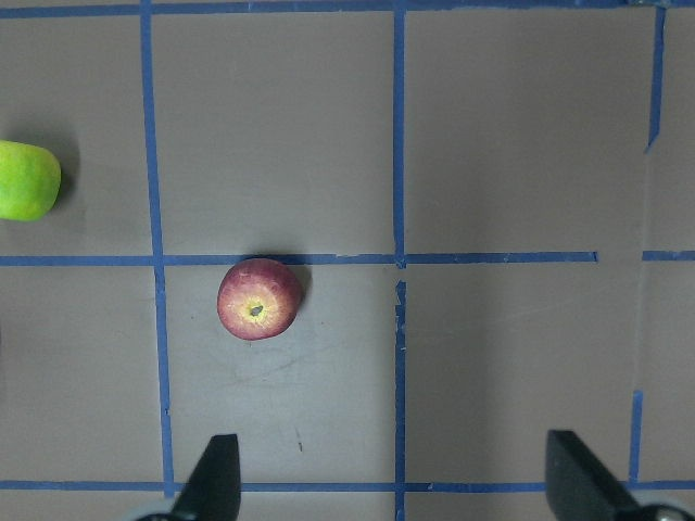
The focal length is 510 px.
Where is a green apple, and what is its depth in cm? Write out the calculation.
Pixel: (23, 181)
Edge pixels: (31, 144), (31, 220)
Apparent size = 220 - 144 = 76 px
True size ≈ 6.8 cm
Distance from the camera = focal length · true size / apparent size = 510 · 6.8 / 76 = 45.6 cm
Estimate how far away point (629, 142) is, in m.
0.474
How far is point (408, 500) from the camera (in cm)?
53.4
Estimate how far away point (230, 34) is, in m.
0.462
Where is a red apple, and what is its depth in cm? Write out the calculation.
Pixel: (257, 301)
Edge pixels: (217, 300), (302, 300)
Apparent size = 302 - 217 = 85 px
True size ≈ 7.5 cm
Distance from the camera = focal length · true size / apparent size = 510 · 7.5 / 85 = 45.0 cm
